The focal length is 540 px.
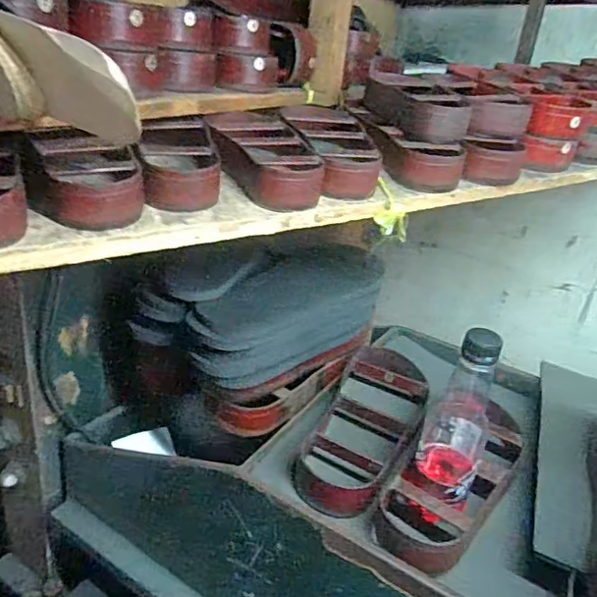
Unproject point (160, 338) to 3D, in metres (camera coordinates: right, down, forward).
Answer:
(-0.152, 0.044, 0.602)

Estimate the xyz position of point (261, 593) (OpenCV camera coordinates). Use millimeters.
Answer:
(-38, 305, 563)

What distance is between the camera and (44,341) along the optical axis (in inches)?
25.10

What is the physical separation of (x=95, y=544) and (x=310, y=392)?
332mm

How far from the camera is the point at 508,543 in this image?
1.774 ft

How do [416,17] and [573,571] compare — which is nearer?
[573,571]

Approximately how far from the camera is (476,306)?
165.6cm

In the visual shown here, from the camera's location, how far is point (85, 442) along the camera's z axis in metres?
0.717

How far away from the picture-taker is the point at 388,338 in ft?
2.703

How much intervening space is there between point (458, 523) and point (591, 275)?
1215mm

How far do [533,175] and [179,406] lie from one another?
569 millimetres

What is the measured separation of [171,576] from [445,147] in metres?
0.585

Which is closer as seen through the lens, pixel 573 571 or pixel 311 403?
pixel 573 571

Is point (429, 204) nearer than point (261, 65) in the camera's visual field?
Yes

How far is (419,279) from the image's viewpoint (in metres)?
1.679

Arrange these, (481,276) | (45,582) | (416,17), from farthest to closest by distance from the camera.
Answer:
(481,276), (416,17), (45,582)

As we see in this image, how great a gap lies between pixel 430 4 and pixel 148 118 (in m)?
1.170

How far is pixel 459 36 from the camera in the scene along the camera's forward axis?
1.426 meters

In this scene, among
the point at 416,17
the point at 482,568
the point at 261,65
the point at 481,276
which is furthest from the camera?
the point at 481,276

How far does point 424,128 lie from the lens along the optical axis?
61.1cm

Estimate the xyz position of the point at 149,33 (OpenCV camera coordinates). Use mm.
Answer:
(-145, -257, 529)

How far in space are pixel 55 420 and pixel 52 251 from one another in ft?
1.156

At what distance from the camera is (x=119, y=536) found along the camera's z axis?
2.216ft
